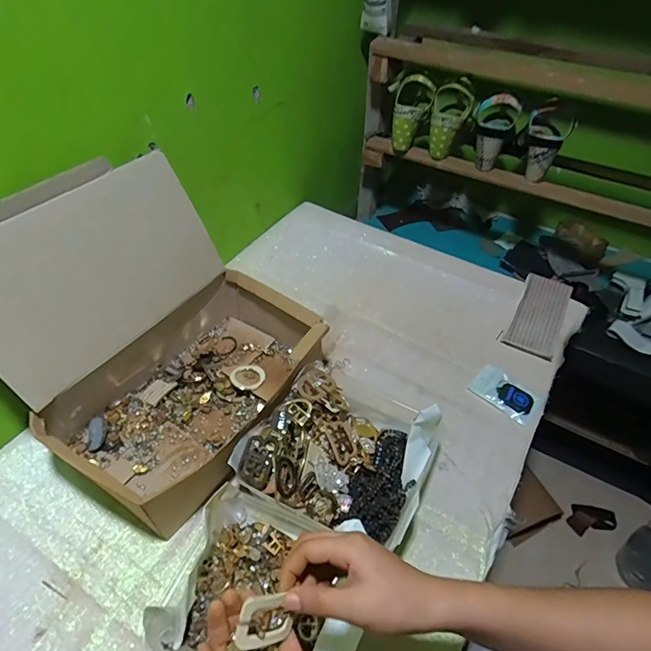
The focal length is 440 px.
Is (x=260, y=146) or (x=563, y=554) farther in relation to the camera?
(x=563, y=554)

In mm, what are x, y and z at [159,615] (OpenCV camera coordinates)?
(-149, 261, 392)

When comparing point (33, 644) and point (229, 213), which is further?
point (229, 213)

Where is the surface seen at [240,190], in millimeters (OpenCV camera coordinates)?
(-163, -259, 842)

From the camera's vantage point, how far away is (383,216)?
3.895ft

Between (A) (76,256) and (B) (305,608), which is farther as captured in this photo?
(A) (76,256)

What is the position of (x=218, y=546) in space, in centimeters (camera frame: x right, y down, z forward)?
(-11.5, 23.7, 46.9)

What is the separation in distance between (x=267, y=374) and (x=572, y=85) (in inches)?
27.85

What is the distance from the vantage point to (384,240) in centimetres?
87.9

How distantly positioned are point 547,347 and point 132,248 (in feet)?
2.112

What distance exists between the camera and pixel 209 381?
2.113ft

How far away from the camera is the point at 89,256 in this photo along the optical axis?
21.32 inches

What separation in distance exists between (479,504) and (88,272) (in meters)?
0.566

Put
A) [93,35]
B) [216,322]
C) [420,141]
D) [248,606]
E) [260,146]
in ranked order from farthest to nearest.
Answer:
[420,141]
[260,146]
[216,322]
[93,35]
[248,606]

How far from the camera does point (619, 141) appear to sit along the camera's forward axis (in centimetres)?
91.8

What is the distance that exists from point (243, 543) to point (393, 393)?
30.6 cm

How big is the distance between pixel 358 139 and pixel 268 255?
392 millimetres

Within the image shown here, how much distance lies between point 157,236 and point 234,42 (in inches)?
13.29

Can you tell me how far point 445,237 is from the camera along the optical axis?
1.166 meters

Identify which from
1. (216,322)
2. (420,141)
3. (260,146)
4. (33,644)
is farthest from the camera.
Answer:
(420,141)

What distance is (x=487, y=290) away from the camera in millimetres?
793

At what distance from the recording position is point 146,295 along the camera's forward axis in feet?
1.967

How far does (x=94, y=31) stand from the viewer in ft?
1.668
